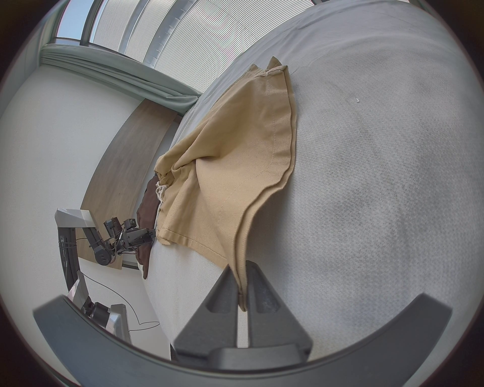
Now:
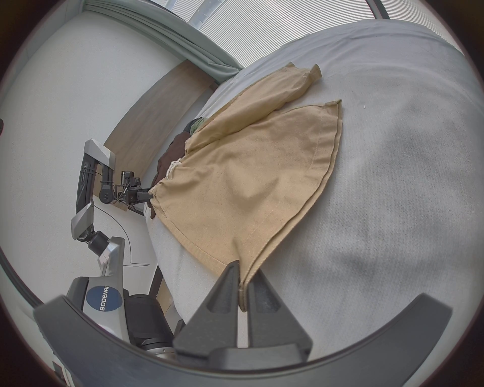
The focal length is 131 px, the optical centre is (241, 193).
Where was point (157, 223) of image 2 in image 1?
[150, 285]
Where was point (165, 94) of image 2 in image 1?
[131, 139]
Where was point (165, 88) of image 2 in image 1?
[130, 133]
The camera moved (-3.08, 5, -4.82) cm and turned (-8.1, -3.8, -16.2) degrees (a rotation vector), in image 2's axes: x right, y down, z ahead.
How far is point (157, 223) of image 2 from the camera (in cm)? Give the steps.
Match in image 1: (150, 285)
Lens distortion: too large to triangulate
Depth by eye ≈ 40.7 cm
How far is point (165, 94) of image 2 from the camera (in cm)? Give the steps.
Match in image 1: (131, 139)
Lens distortion: too large to triangulate
Depth by eye ≈ 85.2 cm
